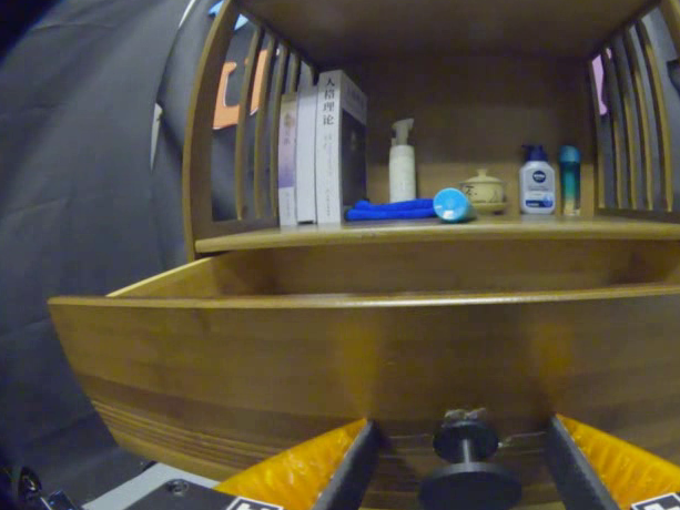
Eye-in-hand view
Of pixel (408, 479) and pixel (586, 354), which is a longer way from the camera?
pixel (408, 479)
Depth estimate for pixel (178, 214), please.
44.5 inches
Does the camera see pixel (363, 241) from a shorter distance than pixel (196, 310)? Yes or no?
no
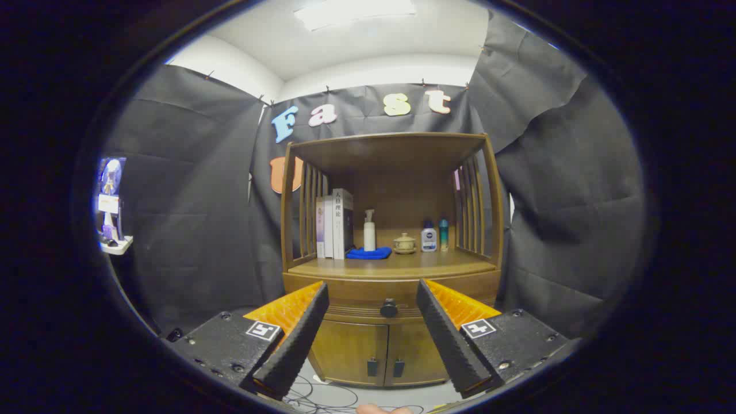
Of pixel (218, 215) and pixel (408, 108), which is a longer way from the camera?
pixel (408, 108)
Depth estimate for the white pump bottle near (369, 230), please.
28.2 inches
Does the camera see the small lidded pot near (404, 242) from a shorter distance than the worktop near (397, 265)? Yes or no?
no
